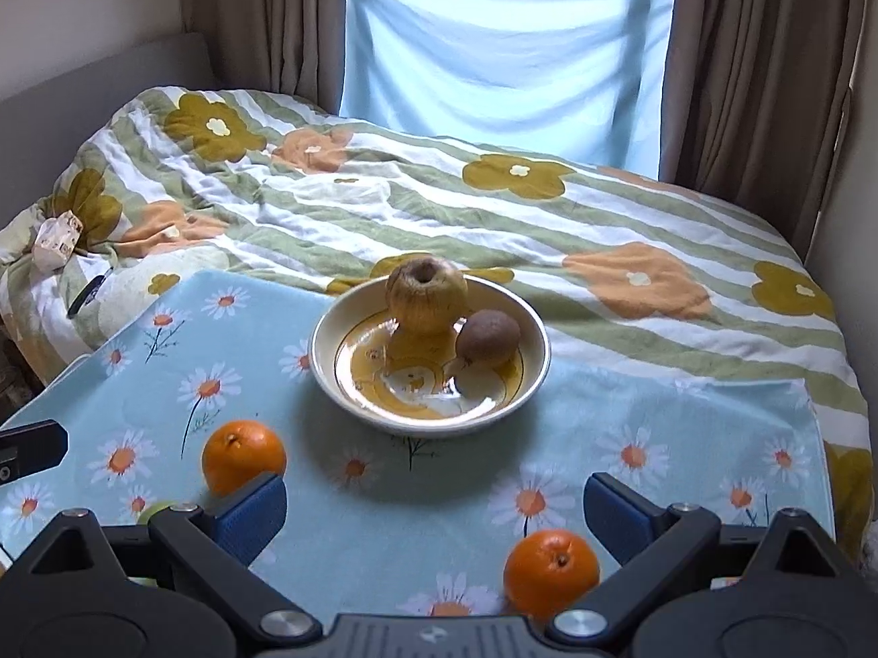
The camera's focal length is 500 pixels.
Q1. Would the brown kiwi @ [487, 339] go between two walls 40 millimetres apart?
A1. no

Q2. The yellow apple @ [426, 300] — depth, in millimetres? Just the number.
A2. 415

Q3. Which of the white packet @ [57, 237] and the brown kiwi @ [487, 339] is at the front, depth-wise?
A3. brown kiwi

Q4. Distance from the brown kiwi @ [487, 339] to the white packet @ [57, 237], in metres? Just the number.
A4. 1.045

